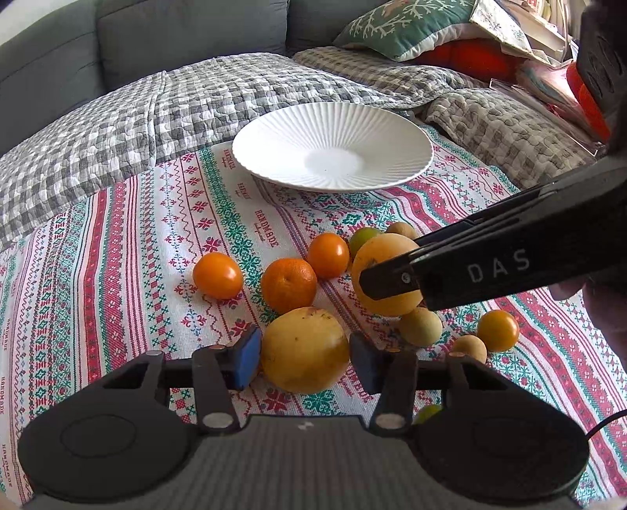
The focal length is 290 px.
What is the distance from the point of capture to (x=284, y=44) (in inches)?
27.24

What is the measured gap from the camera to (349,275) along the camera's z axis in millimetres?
221

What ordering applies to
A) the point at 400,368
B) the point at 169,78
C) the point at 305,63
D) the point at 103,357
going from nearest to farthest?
the point at 400,368
the point at 103,357
the point at 169,78
the point at 305,63

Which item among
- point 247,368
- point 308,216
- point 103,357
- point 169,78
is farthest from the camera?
point 169,78

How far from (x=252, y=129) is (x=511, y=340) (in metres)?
0.332

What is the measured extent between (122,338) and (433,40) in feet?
2.212

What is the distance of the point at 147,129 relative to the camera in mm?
316

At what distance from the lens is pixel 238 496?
3.9cm

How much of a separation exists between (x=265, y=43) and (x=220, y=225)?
2.393ft

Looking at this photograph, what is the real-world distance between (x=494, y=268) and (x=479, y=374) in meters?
0.037

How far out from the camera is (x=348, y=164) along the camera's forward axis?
1.024 ft

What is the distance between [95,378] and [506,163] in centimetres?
50.7

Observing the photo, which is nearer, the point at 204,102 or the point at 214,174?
the point at 214,174

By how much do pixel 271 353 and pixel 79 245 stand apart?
270mm

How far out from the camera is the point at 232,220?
0.258 meters

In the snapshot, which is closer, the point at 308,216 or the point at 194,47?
the point at 308,216

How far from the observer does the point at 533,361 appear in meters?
0.156

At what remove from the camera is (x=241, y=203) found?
269 mm

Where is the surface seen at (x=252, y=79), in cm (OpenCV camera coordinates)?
(-8.5, -30.6, 39.5)

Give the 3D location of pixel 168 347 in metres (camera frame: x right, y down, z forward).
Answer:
(-0.093, 0.054, 0.178)

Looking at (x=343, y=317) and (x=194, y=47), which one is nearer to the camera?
(x=343, y=317)

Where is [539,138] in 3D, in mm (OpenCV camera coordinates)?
(321, -177, 272)

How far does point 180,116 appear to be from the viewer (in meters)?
0.336
